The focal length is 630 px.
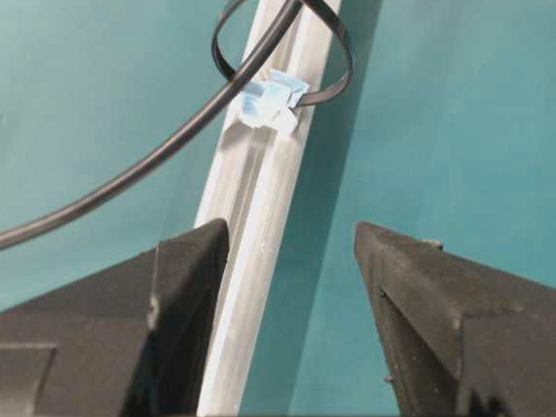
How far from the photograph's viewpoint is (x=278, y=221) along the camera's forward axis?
213mm

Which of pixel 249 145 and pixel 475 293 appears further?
pixel 249 145

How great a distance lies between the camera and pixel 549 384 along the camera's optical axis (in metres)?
0.069

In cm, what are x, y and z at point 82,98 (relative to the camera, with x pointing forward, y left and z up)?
(23.7, 7.4, 4.1)

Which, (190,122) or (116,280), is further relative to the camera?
(190,122)

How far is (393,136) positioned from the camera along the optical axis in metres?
0.255

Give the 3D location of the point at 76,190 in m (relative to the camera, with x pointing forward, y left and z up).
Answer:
(0.227, 0.073, 0.007)

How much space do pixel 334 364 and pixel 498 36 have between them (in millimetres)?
161

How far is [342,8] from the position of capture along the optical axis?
267 mm

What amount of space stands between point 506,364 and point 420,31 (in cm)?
22.3

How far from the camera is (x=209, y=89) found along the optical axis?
0.247 metres

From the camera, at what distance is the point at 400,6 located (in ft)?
0.894

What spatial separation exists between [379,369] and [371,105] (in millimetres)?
105

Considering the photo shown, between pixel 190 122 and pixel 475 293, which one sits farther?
pixel 190 122

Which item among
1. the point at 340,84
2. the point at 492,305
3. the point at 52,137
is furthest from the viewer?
the point at 52,137

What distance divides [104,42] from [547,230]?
0.632 ft

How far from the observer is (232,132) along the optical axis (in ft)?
0.709

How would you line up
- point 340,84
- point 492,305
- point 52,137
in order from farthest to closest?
point 52,137 → point 340,84 → point 492,305

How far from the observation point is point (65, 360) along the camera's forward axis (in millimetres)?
71

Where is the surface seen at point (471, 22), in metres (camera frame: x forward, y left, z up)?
(0.276, -0.085, 0.082)

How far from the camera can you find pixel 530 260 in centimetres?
25.1

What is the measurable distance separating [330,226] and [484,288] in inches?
5.82

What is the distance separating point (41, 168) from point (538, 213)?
0.640ft
